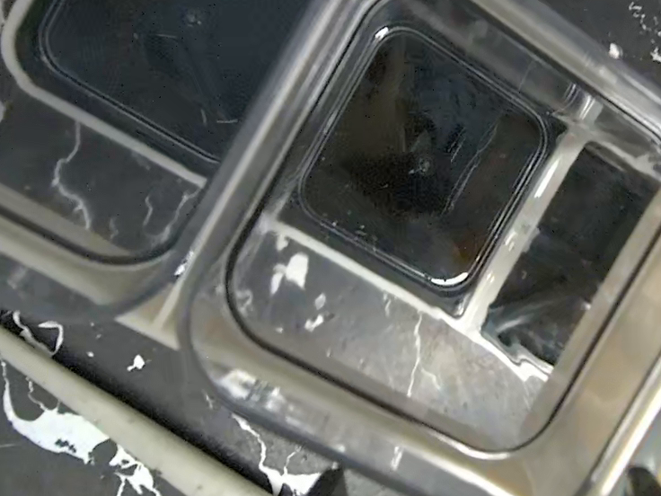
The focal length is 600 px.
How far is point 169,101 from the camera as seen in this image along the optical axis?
7.95 inches

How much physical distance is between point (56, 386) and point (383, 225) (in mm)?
109

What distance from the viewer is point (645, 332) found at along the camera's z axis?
4.06 inches

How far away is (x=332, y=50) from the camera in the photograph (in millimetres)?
100

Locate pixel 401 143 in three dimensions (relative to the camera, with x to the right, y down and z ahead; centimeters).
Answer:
(2.3, -3.1, 19.0)

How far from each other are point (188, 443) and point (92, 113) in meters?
0.106

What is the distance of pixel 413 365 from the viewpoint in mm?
219

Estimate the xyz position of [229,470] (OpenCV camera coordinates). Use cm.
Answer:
(-3.0, 6.9, 23.2)

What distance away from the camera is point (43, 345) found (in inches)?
8.86

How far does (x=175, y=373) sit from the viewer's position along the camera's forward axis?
0.738 ft

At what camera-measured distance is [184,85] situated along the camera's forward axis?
0.200 metres

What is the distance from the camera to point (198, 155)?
205mm

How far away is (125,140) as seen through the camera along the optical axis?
0.206 metres

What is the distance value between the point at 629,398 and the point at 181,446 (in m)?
0.163

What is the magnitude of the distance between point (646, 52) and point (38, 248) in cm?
18.1

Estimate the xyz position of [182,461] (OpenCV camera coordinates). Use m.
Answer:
(-0.043, 0.063, 0.226)
